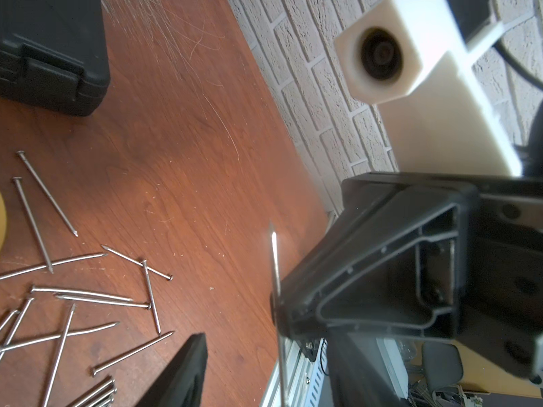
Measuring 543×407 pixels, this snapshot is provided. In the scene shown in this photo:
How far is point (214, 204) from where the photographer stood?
32.8 cm

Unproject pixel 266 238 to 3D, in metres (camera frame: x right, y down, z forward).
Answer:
(-0.010, 0.059, 0.398)

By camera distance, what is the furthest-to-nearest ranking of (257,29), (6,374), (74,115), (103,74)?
(257,29) → (74,115) → (103,74) → (6,374)

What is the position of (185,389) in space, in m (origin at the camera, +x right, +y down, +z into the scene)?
(-0.026, 0.054, 0.068)

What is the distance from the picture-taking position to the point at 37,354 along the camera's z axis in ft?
0.52

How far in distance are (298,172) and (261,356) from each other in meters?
0.38

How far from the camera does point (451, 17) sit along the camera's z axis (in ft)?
0.27

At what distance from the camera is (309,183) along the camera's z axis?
1.988 feet

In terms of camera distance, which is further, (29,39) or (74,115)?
(74,115)

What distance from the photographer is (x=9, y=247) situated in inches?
6.37

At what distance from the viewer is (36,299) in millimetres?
165

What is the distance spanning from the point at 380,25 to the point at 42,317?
0.26m

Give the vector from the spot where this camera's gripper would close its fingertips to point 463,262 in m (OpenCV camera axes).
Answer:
(0.083, -0.029, 0.004)

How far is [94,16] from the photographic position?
193 millimetres

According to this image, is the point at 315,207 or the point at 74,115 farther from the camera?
the point at 315,207

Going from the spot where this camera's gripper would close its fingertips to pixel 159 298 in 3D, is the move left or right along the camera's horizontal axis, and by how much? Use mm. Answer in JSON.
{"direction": "left", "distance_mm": 115}

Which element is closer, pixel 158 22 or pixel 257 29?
pixel 158 22

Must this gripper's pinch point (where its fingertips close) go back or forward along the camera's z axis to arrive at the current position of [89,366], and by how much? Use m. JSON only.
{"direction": "forward", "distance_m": 0.083}

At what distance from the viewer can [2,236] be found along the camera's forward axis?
11.8cm

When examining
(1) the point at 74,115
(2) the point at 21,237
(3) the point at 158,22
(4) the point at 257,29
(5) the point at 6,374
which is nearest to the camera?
(5) the point at 6,374

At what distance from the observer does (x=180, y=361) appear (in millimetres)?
73

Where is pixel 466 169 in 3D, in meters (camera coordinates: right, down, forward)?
(0.087, -0.014, 0.104)

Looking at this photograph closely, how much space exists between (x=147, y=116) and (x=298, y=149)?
434 mm

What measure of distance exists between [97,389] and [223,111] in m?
0.37

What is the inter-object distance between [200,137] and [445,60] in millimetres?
310

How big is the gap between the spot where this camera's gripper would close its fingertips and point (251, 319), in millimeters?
253

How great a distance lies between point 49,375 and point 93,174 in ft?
0.51
